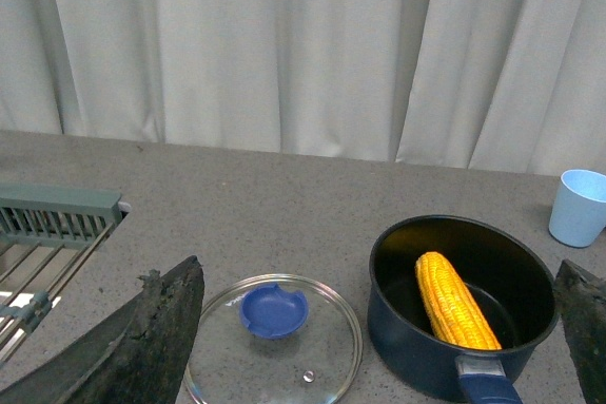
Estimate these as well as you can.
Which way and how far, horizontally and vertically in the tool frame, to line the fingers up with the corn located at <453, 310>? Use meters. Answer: It's 0.094 m right and 0.208 m down.
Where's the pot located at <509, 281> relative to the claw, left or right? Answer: Right, as far as I can tell.
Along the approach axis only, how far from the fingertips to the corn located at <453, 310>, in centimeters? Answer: 19.3 cm.
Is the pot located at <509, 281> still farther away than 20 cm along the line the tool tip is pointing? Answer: yes
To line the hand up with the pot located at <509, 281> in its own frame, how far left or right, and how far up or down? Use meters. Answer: Move the gripper 0.169 m right and 0.226 m down.
